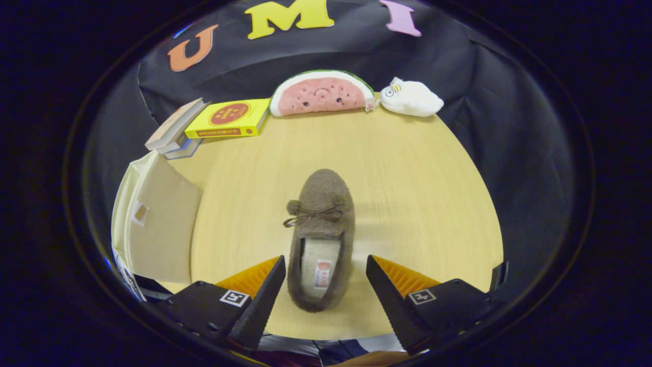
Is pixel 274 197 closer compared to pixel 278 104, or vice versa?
pixel 274 197

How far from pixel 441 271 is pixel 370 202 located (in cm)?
20.1

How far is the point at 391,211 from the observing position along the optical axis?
27.1 cm

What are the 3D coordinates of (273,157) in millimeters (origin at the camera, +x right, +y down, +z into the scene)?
(-130, -75, 355)

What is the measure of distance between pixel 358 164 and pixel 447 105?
820 mm

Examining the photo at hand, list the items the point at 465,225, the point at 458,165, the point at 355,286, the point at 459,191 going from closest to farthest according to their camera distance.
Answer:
the point at 355,286 → the point at 465,225 → the point at 459,191 → the point at 458,165

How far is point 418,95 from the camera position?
352 mm

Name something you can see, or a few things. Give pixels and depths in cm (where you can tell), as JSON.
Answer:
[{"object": "yellow book", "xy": [228, 120], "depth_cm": 38.1}, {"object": "white plush", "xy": [411, 98], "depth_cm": 36.2}, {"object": "storage box", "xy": [155, 219]}, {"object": "watermelon-slice plush", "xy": [320, 94], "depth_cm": 37.8}, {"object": "desk", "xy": [407, 167], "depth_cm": 33.2}]

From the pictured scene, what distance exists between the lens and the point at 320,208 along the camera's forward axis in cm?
19.4

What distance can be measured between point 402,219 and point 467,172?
0.917 ft

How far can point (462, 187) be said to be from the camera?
0.30 metres

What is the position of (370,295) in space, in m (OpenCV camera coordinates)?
(0.058, 0.184, 0.183)

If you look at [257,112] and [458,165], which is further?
[257,112]

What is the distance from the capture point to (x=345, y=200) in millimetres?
205

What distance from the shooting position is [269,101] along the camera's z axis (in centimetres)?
41.4

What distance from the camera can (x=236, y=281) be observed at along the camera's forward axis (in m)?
0.08

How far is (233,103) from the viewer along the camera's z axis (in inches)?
17.12

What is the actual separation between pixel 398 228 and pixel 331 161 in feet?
0.66
